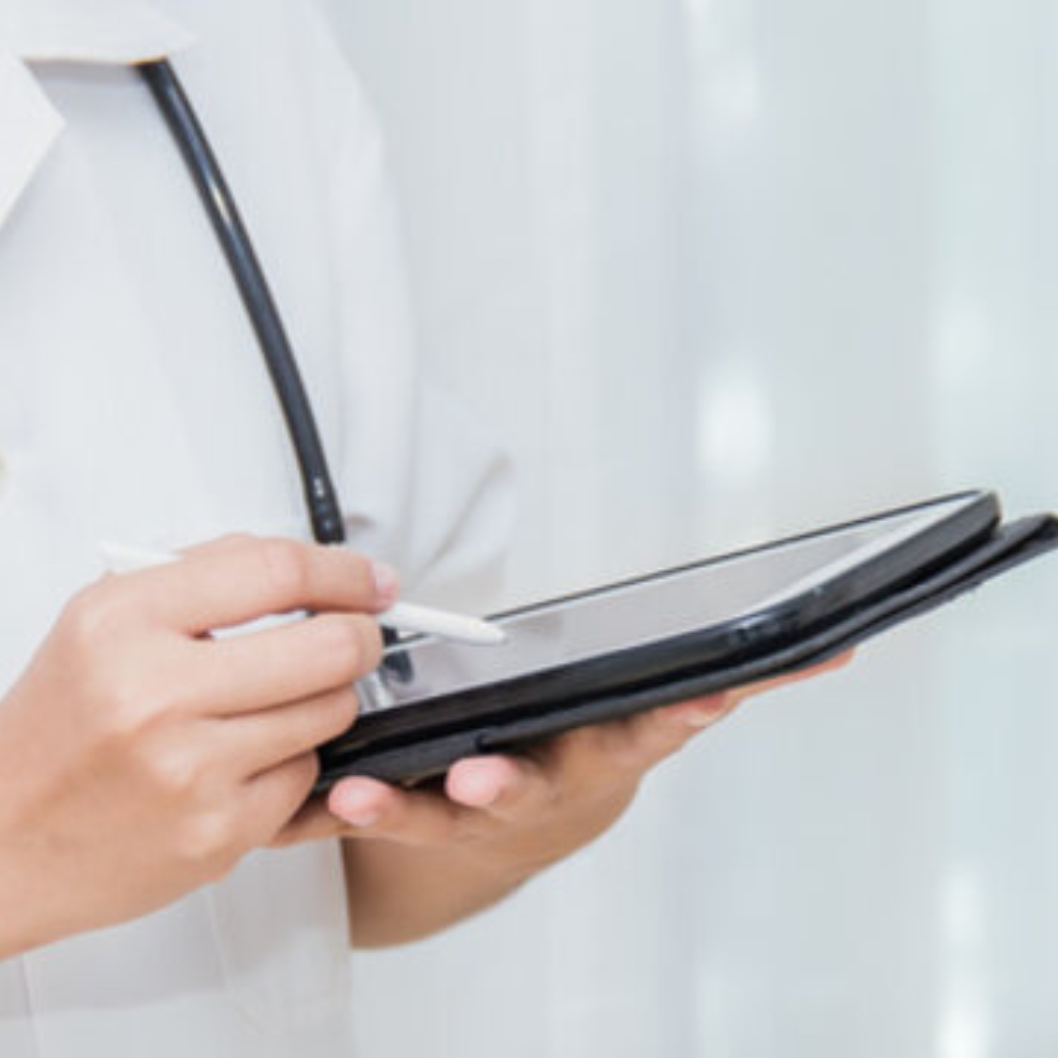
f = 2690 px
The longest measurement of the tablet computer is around 22.0 cm.
